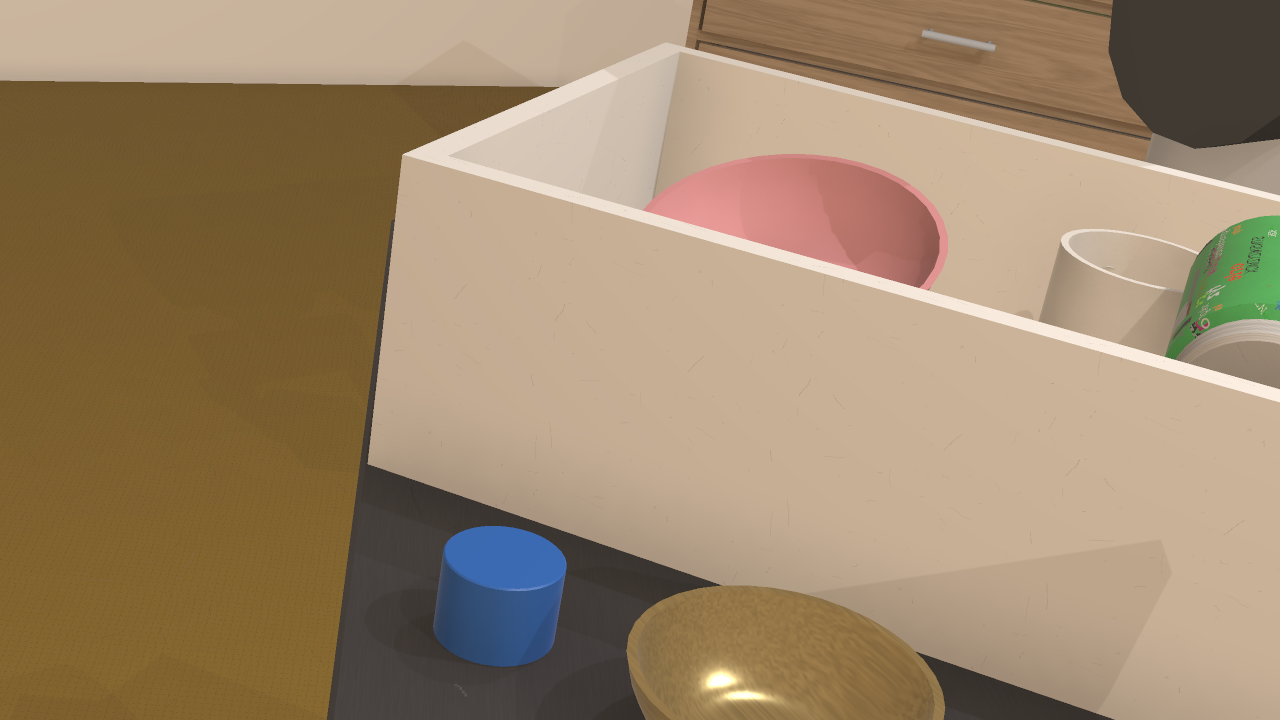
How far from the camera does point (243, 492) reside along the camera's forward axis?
2.056 meters

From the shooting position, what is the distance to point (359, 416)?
7.530 feet

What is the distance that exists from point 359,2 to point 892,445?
3361 millimetres

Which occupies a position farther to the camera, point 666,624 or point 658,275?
point 658,275

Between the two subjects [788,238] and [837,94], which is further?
[837,94]

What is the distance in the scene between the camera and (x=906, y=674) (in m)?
0.507

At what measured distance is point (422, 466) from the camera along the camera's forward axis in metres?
0.618

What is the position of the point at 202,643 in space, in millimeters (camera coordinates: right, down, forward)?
(-454, 294, 1757)

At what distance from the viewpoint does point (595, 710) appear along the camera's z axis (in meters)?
0.508

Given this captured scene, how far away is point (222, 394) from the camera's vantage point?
2.288 m

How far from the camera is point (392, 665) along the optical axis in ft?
1.680

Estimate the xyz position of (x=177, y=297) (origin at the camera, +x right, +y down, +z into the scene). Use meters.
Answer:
(-0.699, -0.094, 2.561)

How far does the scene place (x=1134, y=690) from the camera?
54.4 cm

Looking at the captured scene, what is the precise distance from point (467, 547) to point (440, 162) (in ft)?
0.448

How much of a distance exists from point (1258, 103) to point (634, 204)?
0.925ft

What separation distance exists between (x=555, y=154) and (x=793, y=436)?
0.184 metres

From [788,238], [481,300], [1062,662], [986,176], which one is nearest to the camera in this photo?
[1062,662]
